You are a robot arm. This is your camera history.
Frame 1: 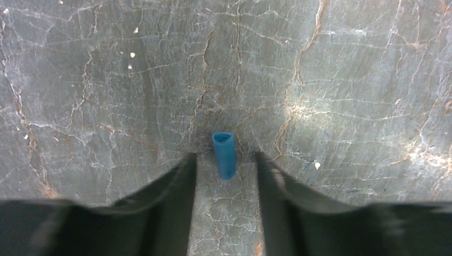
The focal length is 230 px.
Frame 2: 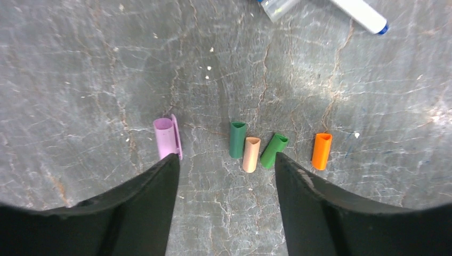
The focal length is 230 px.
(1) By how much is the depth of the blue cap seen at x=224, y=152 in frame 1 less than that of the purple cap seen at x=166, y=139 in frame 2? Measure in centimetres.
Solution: 3 centimeters
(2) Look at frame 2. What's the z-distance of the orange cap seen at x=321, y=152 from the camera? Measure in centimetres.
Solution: 19 centimeters
